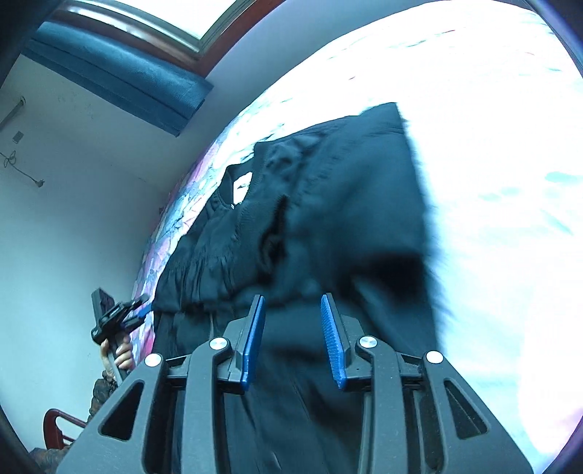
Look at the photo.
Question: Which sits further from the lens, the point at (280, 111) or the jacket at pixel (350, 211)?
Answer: The point at (280, 111).

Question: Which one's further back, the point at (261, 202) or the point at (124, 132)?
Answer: I think the point at (124, 132).

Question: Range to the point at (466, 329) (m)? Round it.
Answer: Roughly 0.09 m from the viewpoint.

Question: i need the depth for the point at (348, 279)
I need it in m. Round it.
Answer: I'd estimate 0.14 m.

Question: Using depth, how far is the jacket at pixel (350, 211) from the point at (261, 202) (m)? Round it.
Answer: About 0.12 m apart.

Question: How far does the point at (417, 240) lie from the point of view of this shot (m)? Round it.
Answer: Maybe 0.11 m.

